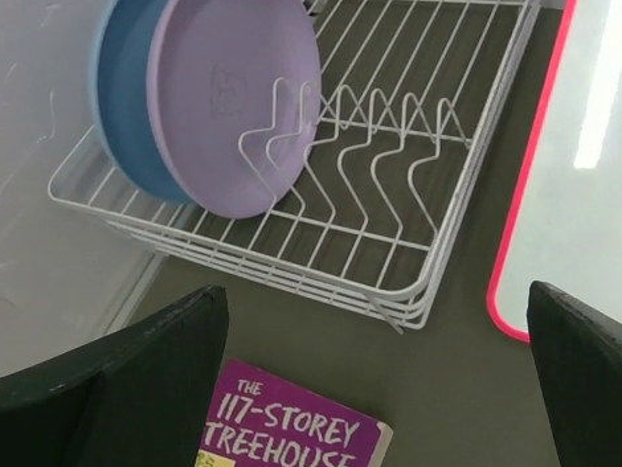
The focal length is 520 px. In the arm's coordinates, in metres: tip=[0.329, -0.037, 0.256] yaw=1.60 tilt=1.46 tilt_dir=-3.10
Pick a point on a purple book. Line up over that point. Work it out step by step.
Purple book: pixel (290, 459)
Where the gripper would land: (429, 453)
Offset right in the picture: about -0.089 m
Offset up in the picture: about -0.005 m
Picture right, in the arm's axes = (cos(yaw), sin(yaw)) = (cos(1.60), sin(1.60)) = (-0.029, 1.000)
Picture up, in the arm's axes = (-sin(yaw), cos(yaw)) = (-1.000, -0.029)
Move = offset right * picture right + offset up * picture up = -0.089 * (-0.029, 1.000) + (-0.005) * (-1.000, -0.029) = (0.008, -0.089) m
Goal = tip + move = (0.329, -0.037) + (0.008, -0.089) = (0.337, -0.126) m
Distance to move = sqrt(0.008^2 + (-0.089)^2) = 0.089 m
Lined up before moving (within 0.02 m)? 0.089 >= 0.02, so no
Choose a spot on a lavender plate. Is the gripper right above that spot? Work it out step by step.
Lavender plate: pixel (234, 29)
Where the gripper would land: (429, 453)
Offset right in the picture: about -0.127 m
Offset up in the picture: about 0.288 m
Picture right, in the arm's axes = (cos(yaw), sin(yaw)) = (cos(1.60), sin(1.60)) = (-0.029, 1.000)
Picture up, in the arm's axes = (-sin(yaw), cos(yaw)) = (-1.000, -0.029)
Move = offset right * picture right + offset up * picture up = -0.127 * (-0.029, 1.000) + 0.288 * (-1.000, -0.029) = (-0.284, -0.135) m
Goal = tip + move = (0.329, -0.037) + (-0.284, -0.135) = (0.045, -0.172) m
Distance to move = sqrt((-0.284)^2 + (-0.135)^2) = 0.314 m
Lined up (within 0.02 m)? 0.314 >= 0.02, so no
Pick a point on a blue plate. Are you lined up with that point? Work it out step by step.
Blue plate: pixel (125, 33)
Where the gripper would land: (429, 453)
Offset right in the picture: about -0.196 m
Offset up in the picture: about 0.261 m
Picture right, in the arm's axes = (cos(yaw), sin(yaw)) = (cos(1.60), sin(1.60)) = (-0.029, 1.000)
Picture up, in the arm's axes = (-sin(yaw), cos(yaw)) = (-1.000, -0.029)
Move = offset right * picture right + offset up * picture up = -0.196 * (-0.029, 1.000) + 0.261 * (-1.000, -0.029) = (-0.255, -0.204) m
Goal = tip + move = (0.329, -0.037) + (-0.255, -0.204) = (0.074, -0.241) m
Distance to move = sqrt((-0.255)^2 + (-0.204)^2) = 0.327 m
Lined up (within 0.02 m)? 0.327 >= 0.02, so no
